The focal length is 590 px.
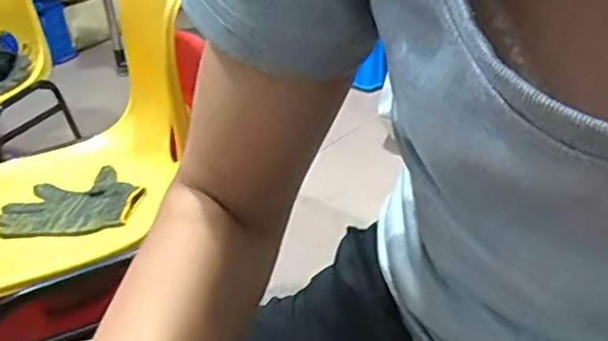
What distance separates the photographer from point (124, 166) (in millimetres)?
901

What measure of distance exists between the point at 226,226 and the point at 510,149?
15.5 cm

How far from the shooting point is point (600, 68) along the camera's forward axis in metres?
0.167

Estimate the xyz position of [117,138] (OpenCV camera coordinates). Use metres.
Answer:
(-0.295, -0.050, 0.939)

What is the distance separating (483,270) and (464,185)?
2.33 inches

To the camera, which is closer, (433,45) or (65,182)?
(433,45)

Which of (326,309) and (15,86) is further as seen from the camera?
(15,86)

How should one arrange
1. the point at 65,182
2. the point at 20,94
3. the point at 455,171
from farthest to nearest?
the point at 20,94, the point at 65,182, the point at 455,171

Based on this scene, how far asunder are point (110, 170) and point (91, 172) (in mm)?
45

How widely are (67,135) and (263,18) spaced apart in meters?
1.727

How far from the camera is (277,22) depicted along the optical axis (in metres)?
0.226

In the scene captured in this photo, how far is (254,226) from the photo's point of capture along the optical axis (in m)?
0.299

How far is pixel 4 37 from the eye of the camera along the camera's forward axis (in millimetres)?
1691

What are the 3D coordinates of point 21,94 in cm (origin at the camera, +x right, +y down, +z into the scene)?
(-75.0, -20.2, 157.9)

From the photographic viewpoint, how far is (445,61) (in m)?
0.169

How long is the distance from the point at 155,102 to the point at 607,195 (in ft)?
2.910

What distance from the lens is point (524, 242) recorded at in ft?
0.644

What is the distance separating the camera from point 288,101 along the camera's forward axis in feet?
0.906

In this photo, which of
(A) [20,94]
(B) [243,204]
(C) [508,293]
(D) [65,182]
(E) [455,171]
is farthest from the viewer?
(A) [20,94]

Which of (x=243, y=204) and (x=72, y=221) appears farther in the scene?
(x=72, y=221)

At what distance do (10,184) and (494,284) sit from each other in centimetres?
81.2

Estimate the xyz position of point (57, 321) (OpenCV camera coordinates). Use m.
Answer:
(-0.319, 0.196, 0.761)

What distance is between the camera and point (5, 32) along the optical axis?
1706 millimetres
